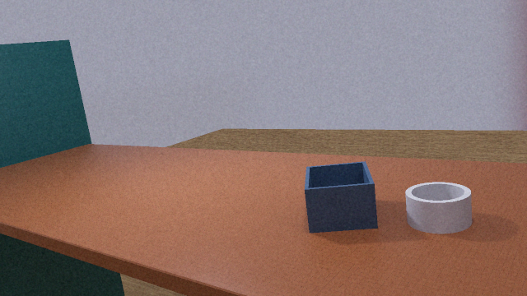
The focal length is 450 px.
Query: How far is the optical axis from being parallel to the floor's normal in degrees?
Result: Approximately 78 degrees
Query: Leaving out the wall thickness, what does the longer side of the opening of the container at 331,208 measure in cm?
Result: Approximately 12cm
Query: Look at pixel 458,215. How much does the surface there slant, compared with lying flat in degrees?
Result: Approximately 90 degrees
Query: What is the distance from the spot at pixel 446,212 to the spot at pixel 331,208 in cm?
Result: Approximately 17cm
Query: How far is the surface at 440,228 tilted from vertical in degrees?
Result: Approximately 0 degrees
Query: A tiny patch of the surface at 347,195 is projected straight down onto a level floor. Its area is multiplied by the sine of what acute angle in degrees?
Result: Approximately 0 degrees
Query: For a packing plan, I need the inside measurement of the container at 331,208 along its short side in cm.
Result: Approximately 9cm
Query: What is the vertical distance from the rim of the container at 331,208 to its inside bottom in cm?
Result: Approximately 7cm
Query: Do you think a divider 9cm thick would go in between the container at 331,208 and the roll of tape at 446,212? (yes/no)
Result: No
